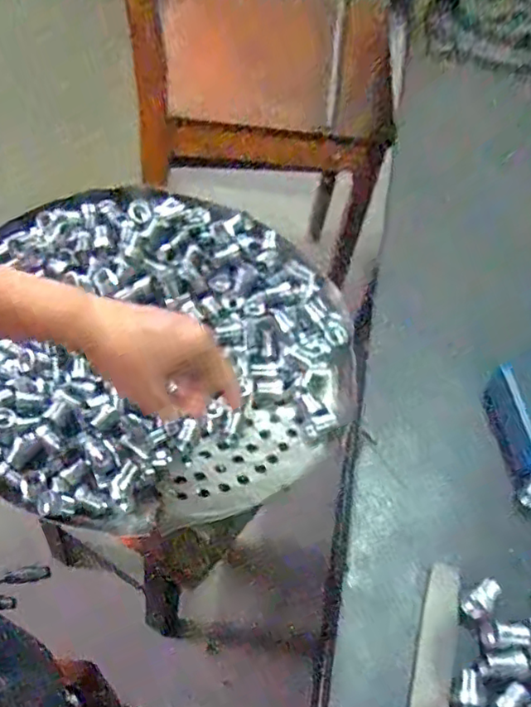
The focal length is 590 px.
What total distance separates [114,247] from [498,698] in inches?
19.51

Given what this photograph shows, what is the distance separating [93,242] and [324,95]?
0.464m

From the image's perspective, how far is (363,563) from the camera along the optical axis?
0.422 meters

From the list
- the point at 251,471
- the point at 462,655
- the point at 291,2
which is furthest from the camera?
the point at 291,2

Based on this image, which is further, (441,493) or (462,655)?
(441,493)

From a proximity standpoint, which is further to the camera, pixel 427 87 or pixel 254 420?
pixel 427 87

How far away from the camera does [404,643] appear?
0.388 meters

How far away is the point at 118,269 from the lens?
59.5 cm

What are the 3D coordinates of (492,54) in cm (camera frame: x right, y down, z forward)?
(24.6, -31.7, 88.6)

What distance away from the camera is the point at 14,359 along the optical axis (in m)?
0.524

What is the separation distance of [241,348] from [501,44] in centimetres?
51.9

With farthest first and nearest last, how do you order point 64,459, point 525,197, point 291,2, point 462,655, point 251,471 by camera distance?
1. point 525,197
2. point 291,2
3. point 251,471
4. point 64,459
5. point 462,655

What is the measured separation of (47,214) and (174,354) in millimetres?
300

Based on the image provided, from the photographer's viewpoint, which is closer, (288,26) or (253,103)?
(288,26)

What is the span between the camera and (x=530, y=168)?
37.05 inches

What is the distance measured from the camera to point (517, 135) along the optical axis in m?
0.933

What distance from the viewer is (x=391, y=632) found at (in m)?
0.394

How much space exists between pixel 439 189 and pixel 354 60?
20.9 centimetres

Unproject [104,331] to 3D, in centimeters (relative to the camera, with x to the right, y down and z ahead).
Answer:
(-10.4, -1.1, 38.2)

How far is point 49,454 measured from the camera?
0.449 m

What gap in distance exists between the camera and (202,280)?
2.044 feet

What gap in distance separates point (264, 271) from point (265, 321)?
0.051 m

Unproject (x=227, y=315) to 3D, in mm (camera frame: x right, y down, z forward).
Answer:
(-42, -28, 601)
